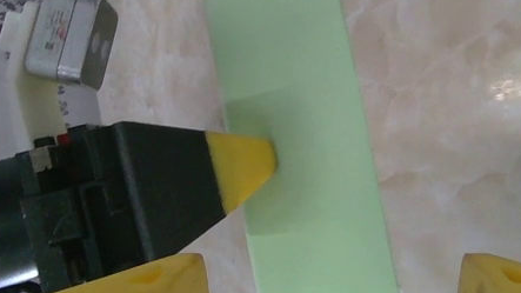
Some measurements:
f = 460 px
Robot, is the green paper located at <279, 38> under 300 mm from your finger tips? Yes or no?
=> yes
